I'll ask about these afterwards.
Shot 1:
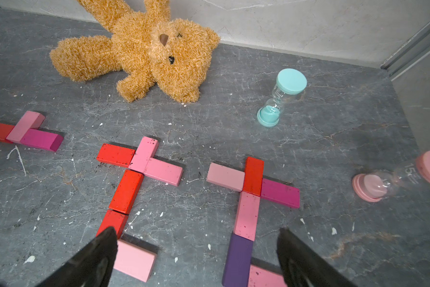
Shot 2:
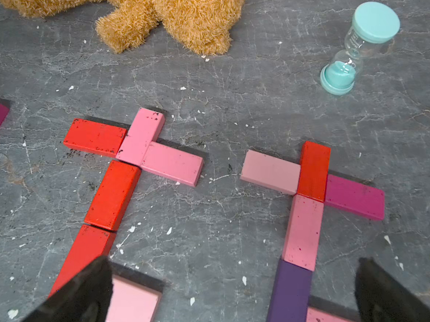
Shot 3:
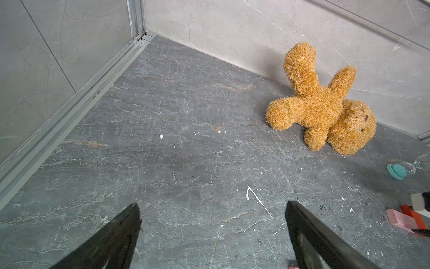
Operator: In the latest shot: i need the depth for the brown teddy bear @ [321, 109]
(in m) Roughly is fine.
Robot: 0.39
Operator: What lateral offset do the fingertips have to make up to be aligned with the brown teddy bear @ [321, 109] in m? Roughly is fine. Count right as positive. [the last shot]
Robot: 0.27
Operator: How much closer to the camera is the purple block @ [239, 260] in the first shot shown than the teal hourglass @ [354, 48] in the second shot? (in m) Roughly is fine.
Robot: 0.04
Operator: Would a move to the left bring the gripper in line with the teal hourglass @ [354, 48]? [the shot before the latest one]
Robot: nope
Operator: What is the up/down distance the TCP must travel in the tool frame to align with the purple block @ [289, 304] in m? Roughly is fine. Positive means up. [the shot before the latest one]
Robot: -0.14
